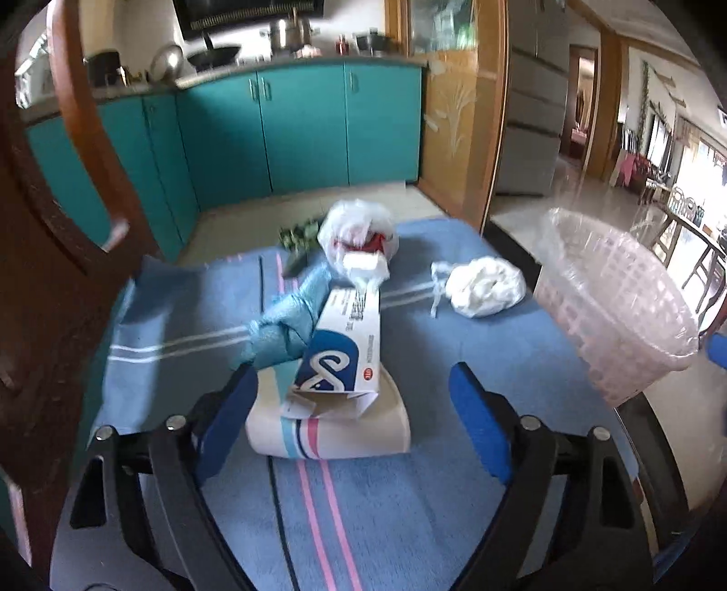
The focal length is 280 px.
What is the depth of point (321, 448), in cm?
13.3
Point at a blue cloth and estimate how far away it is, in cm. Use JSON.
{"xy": [397, 522], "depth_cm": 12.0}
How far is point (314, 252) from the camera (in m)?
0.31
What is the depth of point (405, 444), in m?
0.14
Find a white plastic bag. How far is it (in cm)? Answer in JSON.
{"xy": [352, 224], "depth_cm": 24.6}
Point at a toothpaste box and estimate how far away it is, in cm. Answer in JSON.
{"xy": [336, 378], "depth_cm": 12.9}
